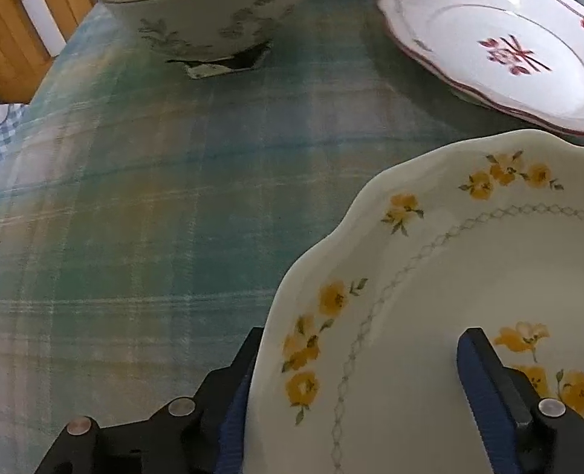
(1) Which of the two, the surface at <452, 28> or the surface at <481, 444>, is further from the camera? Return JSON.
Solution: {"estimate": "surface at <452, 28>"}
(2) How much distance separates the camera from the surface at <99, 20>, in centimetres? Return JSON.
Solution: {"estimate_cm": 26.1}
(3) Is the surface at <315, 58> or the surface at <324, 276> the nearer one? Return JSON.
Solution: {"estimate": "surface at <324, 276>"}
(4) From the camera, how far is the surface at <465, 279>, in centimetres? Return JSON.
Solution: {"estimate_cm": 11.9}
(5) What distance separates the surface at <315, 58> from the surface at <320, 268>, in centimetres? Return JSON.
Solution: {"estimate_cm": 14.3}
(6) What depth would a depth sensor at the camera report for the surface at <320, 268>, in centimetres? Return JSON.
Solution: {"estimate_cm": 10.3}
